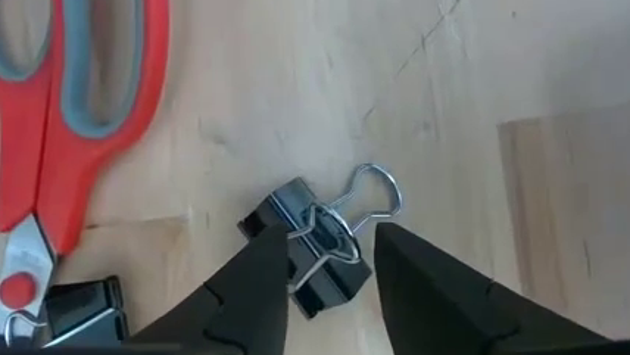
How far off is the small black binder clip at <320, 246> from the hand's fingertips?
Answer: approximately 0.016 meters
